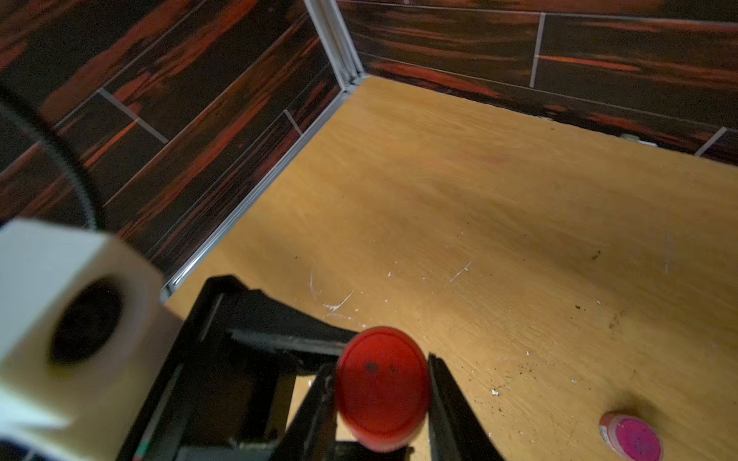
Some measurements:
The image puts the red lid at [383, 380] at a depth of 0.084 m.
